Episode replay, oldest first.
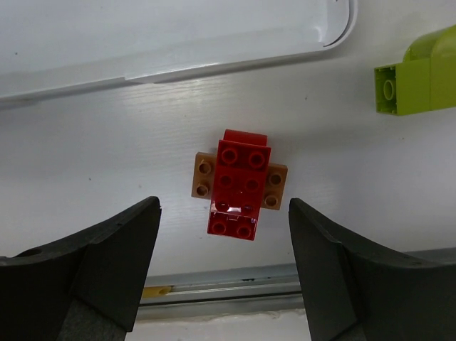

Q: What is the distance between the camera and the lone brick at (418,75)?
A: around 16.6 cm
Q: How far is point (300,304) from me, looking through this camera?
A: around 24.4 cm
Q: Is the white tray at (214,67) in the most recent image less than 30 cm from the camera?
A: yes
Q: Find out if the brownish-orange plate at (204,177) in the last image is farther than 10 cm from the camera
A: yes
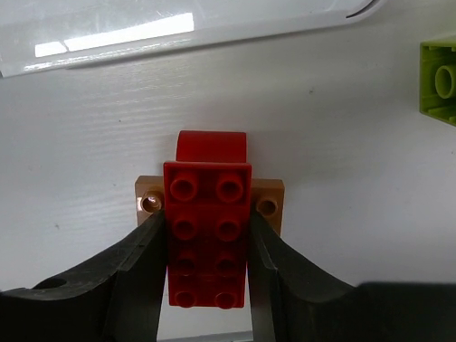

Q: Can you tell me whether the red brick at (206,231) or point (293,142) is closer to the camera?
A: the red brick at (206,231)
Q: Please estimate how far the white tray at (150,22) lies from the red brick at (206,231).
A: around 9.0 cm
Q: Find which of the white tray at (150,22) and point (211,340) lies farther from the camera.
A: point (211,340)
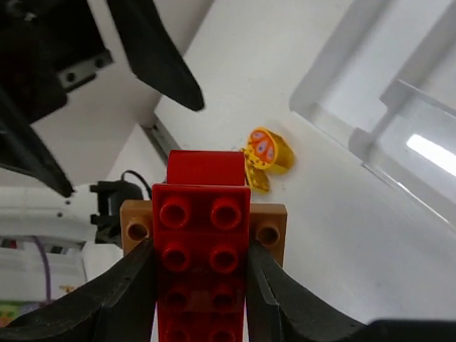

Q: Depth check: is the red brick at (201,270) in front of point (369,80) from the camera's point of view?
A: yes
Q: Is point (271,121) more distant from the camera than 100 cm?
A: no
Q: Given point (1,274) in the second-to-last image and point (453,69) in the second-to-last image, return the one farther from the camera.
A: point (1,274) in the second-to-last image
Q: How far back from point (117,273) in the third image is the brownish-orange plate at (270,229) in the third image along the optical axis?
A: around 4.6 cm
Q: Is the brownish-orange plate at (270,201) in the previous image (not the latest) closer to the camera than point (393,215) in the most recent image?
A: yes
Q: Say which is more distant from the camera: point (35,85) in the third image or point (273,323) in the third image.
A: point (35,85) in the third image
